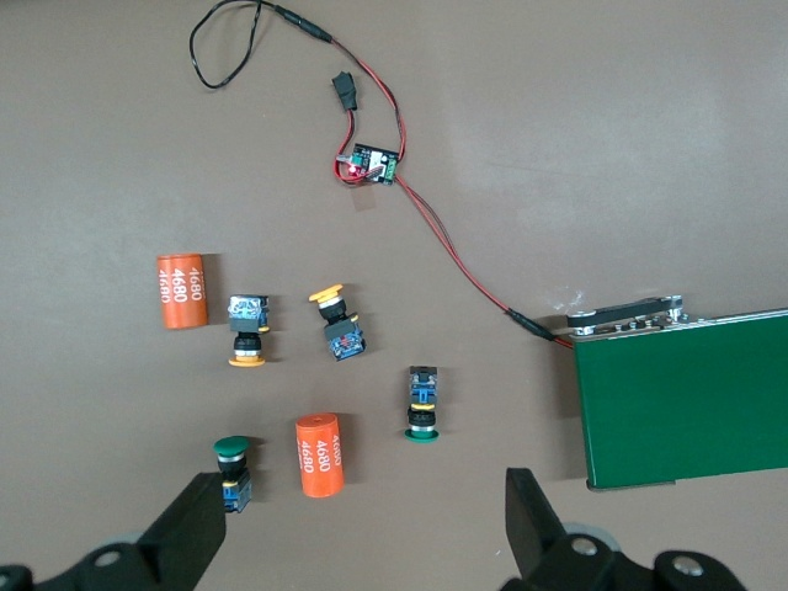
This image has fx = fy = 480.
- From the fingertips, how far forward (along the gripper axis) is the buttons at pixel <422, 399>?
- The forward offset of the buttons at pixel <422, 399> from the gripper's fingertips along the gripper's axis is 33.6 centimeters.
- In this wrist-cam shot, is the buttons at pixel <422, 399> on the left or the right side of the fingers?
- For alignment with the buttons at pixel <422, 399>, the direction of travel is right.
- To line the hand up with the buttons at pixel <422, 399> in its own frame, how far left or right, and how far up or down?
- Aligning the claw with the buttons at pixel <422, 399> in the tool frame takes 3.6 centimeters to the right and 7.2 centimeters down.
